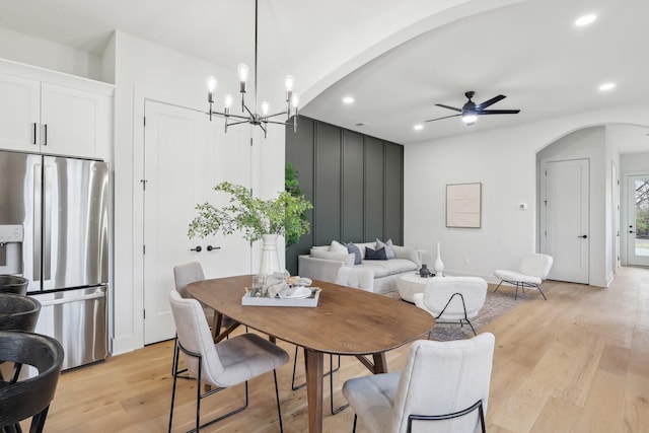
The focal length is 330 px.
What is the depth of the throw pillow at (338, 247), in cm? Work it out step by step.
Endpoints: (329, 248), (348, 252)
True span ≈ 31.8 cm
Span in pixels = √((348 - 329)² + (252 - 248)²) = 19 px
Depth = focal length · true span / span in pixels = 330 · 31.8 / 19 = 552.3 cm
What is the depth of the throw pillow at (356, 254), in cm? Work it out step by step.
Endpoints: (350, 242), (360, 263)
True span ≈ 40.0 cm
Span in pixels = √((360 - 350)² + (263 - 242)²) = 23 px
Depth = focal length · true span / span in pixels = 330 · 40.0 / 23 = 573.9 cm
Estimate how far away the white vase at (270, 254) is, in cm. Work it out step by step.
Endpoints: (270, 234), (269, 275)
True span ≈ 27.2 cm
Span in pixels = √((270 - 269)² + (275 - 234)²) = 41 px
Depth = focal length · true span / span in pixels = 330 · 27.2 / 41 = 218.9 cm
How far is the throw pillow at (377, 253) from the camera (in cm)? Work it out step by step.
Endpoints: (364, 253), (386, 254)
True span ≈ 39.1 cm
Span in pixels = √((386 - 364)² + (254 - 253)²) = 22 px
Depth = focal length · true span / span in pixels = 330 · 39.1 / 22 = 586.5 cm
